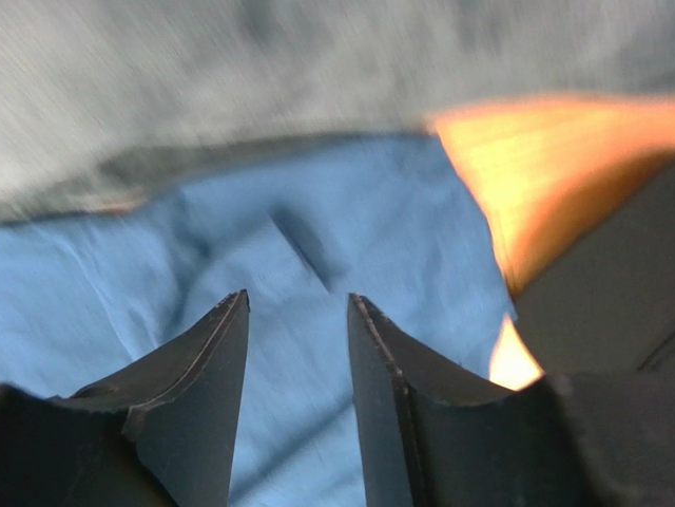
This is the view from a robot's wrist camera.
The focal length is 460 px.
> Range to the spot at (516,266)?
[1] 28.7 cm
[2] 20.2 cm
1
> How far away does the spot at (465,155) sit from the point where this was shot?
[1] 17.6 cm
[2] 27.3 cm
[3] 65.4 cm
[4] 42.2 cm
2
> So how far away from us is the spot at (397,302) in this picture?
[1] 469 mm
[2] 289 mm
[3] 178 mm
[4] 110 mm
2
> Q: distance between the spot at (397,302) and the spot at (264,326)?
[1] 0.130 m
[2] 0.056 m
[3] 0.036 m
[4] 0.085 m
4
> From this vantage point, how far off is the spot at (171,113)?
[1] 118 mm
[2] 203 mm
2
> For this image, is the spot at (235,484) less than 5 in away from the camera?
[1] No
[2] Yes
1
